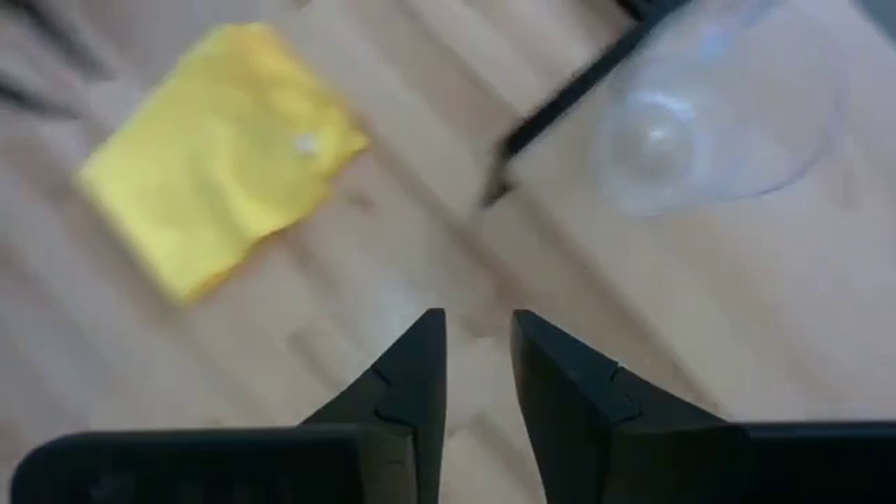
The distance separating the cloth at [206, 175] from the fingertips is 35.5 cm.
